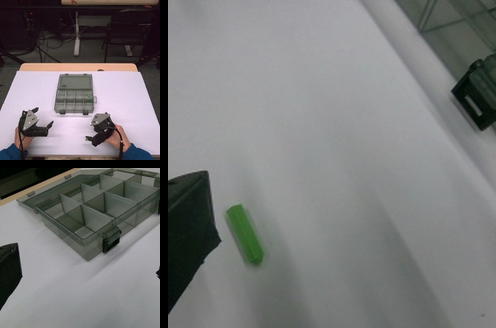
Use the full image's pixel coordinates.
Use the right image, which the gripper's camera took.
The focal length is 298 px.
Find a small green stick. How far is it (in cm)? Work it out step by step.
Location: (245, 234)
Edges: (232, 205), (258, 265)
Span in the image = √((258 − 232)² + (265 − 205)²) = 65 px
Physical span ≈ 2.7 cm
Depth = focal length × physical span / span in the image = 298 × 2.7 / 65 = 12.4 cm
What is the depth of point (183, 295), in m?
0.115
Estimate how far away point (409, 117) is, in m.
0.155
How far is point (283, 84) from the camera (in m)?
0.157
